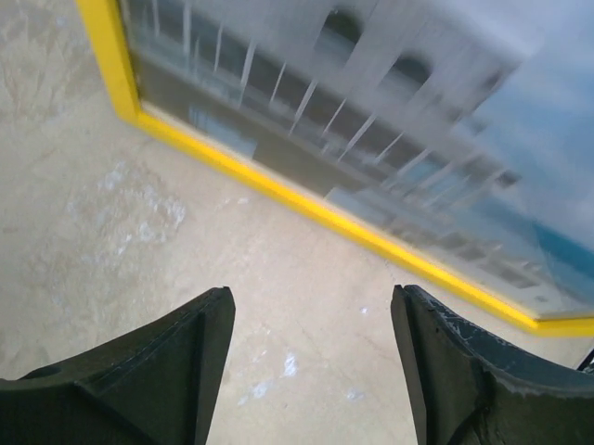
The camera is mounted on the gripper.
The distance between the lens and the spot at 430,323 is 4 in.
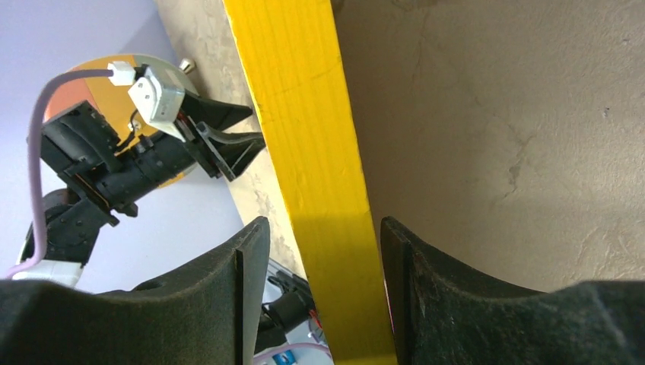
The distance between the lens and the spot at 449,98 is 9 in.
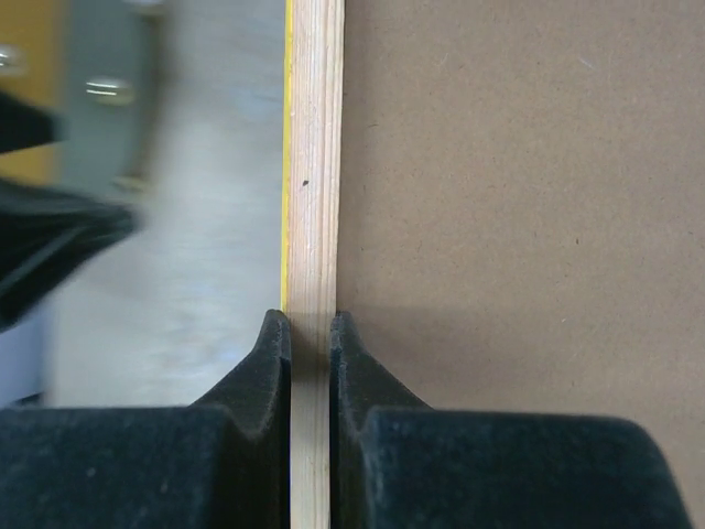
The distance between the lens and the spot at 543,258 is 6 in.
